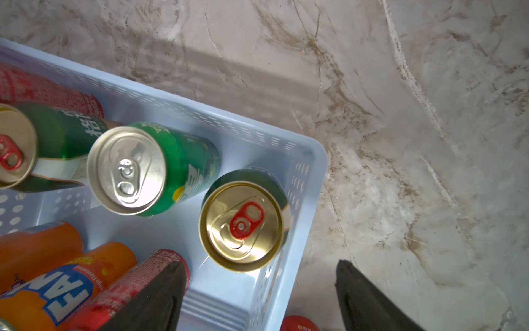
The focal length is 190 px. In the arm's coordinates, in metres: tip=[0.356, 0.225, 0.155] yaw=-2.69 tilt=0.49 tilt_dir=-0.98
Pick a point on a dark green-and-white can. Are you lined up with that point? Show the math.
Dark green-and-white can: pixel (48, 137)
Spot straight below the gripper: (264, 251)
Error right in the image ≈ -0.153 m
Error up in the image ≈ 0.067 m
Image right, in the arm's axes = (cos(yaw), sin(yaw)) = (cos(-2.69), sin(-2.69)) = (-0.900, -0.436)
Image up, in the arm's axes = (-sin(yaw), cos(yaw)) = (0.436, -0.900)
Move = error right × image right + error up × image up = -0.153 × (-0.900, -0.436) + 0.067 × (0.436, -0.900) = (0.167, 0.006) m
New position = tip + move = (0.356, 0.225) + (0.167, 0.006) = (0.523, 0.231) m
Distance to move = √(0.167² + 0.006²) = 0.167 m
Lined up (within 0.02 m)? 0.167 ≥ 0.02, so no
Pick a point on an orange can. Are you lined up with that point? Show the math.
Orange can: pixel (78, 284)
Spot straight below the gripper: (264, 251)
Error right in the image ≈ -0.170 m
Error up in the image ≈ -0.051 m
Image right, in the arm's axes = (cos(yaw), sin(yaw)) = (cos(-2.69), sin(-2.69)) = (-0.900, -0.436)
Image up, in the arm's axes = (-sin(yaw), cos(yaw)) = (0.436, -0.900)
Move = error right × image right + error up × image up = -0.170 × (-0.900, -0.436) + (-0.051) × (0.436, -0.900) = (0.131, 0.120) m
New position = tip + move = (0.356, 0.225) + (0.131, 0.120) = (0.487, 0.345) m
Distance to move = √(0.131² + 0.120²) = 0.178 m
Lined up (within 0.02 m)? 0.178 ≥ 0.02, so no
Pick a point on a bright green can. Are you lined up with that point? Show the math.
Bright green can: pixel (151, 166)
Spot straight below the gripper: (264, 251)
Error right in the image ≈ -0.074 m
Error up in the image ≈ 0.049 m
Image right, in the arm's axes = (cos(yaw), sin(yaw)) = (cos(-2.69), sin(-2.69)) = (-0.900, -0.436)
Image up, in the arm's axes = (-sin(yaw), cos(yaw)) = (0.436, -0.900)
Move = error right × image right + error up × image up = -0.074 × (-0.900, -0.436) + 0.049 × (0.436, -0.900) = (0.088, -0.012) m
New position = tip + move = (0.356, 0.225) + (0.088, -0.012) = (0.444, 0.213) m
Distance to move = √(0.088² + (-0.012)²) = 0.089 m
Lined up (within 0.02 m)? 0.089 ≥ 0.02, so no
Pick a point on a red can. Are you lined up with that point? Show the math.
Red can: pixel (98, 311)
Spot straight below the gripper: (264, 251)
Error right in the image ≈ -0.125 m
Error up in the image ≈ -0.052 m
Image right, in the arm's axes = (cos(yaw), sin(yaw)) = (cos(-2.69), sin(-2.69)) = (-0.900, -0.436)
Image up, in the arm's axes = (-sin(yaw), cos(yaw)) = (0.436, -0.900)
Move = error right × image right + error up × image up = -0.125 × (-0.900, -0.436) + (-0.052) × (0.436, -0.900) = (0.090, 0.101) m
New position = tip + move = (0.356, 0.225) + (0.090, 0.101) = (0.446, 0.326) m
Distance to move = √(0.090² + 0.101²) = 0.135 m
Lined up (within 0.02 m)? 0.135 ≥ 0.02, so no
